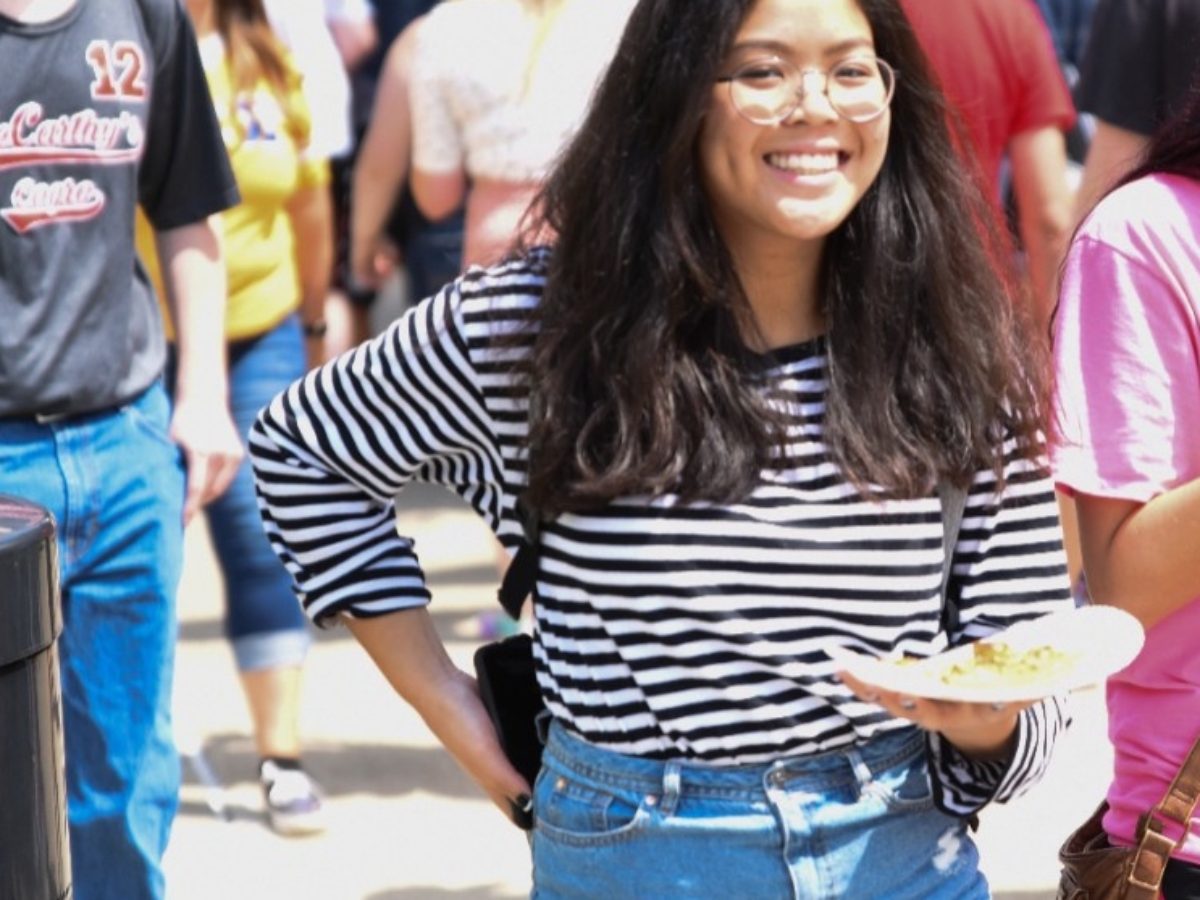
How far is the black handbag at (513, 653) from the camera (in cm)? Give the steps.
Endpoints: (521, 543), (530, 784)
Actual span: about 26.7 cm
Span in the image = sqrt((530 - 521)^2 + (784 - 543)^2) = 241 px
Focal length: about 2470 px
Distance from the camera = focal length * actual span / span in the image = 2470 * 26.7 / 241 = 273.6 cm
